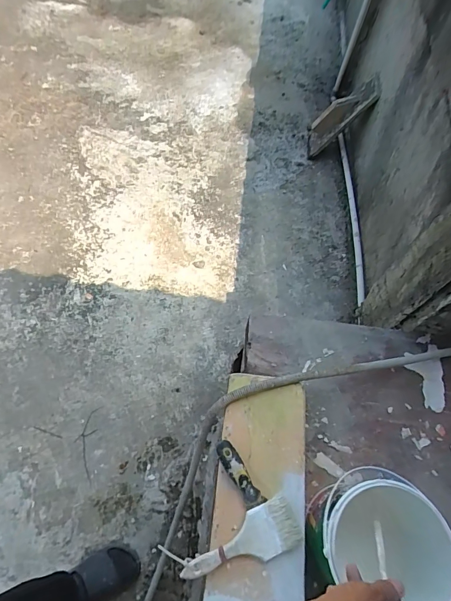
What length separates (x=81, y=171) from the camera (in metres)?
1.614

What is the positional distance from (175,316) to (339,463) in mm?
744

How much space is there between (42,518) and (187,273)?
0.871 meters

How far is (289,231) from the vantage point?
4.959 feet

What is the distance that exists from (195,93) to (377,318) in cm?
157.1

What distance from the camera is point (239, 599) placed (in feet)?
1.857

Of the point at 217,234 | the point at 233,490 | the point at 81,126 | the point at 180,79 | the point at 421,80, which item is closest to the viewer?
the point at 233,490

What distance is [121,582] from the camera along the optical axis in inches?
36.29

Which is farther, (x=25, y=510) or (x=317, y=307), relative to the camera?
(x=317, y=307)

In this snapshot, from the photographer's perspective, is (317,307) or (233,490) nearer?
(233,490)

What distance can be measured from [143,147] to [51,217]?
1.784 feet

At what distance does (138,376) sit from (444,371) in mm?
865

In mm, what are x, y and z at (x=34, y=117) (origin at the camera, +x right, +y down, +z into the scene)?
(-927, -889, 1770)

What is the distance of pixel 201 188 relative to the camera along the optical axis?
1.588 meters

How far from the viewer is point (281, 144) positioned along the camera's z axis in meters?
1.796

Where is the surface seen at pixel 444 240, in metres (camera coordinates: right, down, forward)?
(0.471, -0.130, 0.786)

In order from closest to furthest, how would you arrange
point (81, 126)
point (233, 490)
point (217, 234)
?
point (233, 490) < point (217, 234) < point (81, 126)

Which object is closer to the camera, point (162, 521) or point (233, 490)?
point (233, 490)

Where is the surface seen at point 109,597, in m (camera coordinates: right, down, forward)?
(-0.296, 0.759, 0.932)

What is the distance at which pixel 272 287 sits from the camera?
1379 mm

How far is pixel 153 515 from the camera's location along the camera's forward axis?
102.1 cm

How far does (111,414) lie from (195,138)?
1300 mm

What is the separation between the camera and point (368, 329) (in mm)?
882
